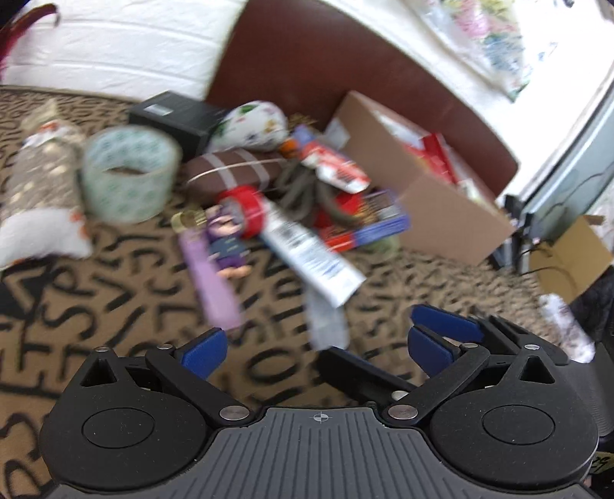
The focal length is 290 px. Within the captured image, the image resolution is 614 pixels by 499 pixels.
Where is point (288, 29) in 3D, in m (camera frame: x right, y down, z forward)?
(-0.048, -0.368, 0.344)

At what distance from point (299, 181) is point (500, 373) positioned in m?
0.24

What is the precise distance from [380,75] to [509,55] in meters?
0.32

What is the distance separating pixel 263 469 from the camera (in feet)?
0.13

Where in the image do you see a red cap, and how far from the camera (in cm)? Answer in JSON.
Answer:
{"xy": [247, 211], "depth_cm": 22.9}

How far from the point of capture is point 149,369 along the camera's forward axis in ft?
0.26

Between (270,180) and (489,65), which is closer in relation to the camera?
(270,180)

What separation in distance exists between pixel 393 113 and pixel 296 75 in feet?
0.68

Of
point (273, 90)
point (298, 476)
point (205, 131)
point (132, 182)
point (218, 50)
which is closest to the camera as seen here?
point (298, 476)

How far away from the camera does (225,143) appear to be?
28.2 cm

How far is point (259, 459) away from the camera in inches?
1.70

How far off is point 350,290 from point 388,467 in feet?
0.70

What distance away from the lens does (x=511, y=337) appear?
0.16 metres

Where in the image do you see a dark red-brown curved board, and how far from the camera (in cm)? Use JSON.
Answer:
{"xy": [326, 65], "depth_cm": 41.1}

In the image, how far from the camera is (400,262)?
369 mm

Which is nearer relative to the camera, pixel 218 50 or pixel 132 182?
pixel 132 182

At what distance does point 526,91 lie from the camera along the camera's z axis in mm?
541

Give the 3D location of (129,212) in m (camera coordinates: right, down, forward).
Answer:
(-0.154, -0.039, 0.194)

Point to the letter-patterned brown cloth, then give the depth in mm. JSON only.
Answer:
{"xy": [115, 292], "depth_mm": 160}

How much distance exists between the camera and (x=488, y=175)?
715 millimetres

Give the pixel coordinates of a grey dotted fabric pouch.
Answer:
(42, 192)
